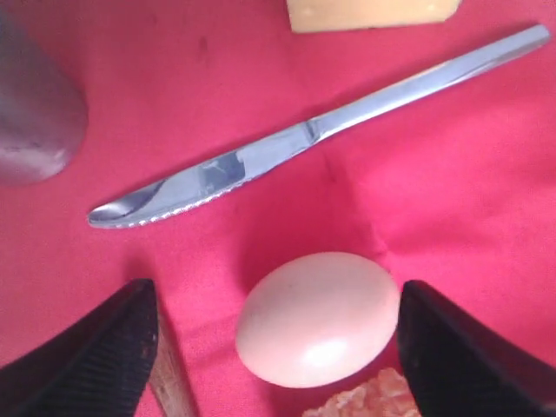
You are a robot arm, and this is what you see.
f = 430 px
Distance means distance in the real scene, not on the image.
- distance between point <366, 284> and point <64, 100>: 13.5 cm
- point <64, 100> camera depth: 17.2 cm
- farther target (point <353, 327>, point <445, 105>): point <445, 105>
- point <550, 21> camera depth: 18.6 cm
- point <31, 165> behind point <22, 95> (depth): 2.8 cm
